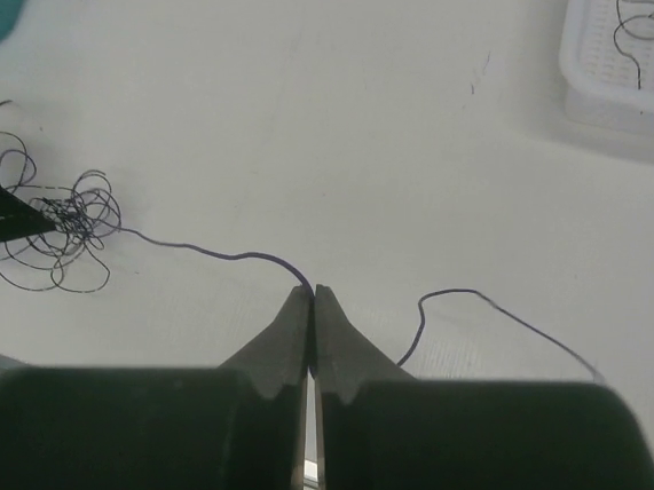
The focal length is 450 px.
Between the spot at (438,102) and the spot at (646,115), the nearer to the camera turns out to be the spot at (646,115).
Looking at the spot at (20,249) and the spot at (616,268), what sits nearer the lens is the spot at (616,268).
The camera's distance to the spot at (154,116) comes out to 54.9 cm.
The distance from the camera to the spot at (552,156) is 48.1 cm.
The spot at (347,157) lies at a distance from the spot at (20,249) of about 40.2 cm.
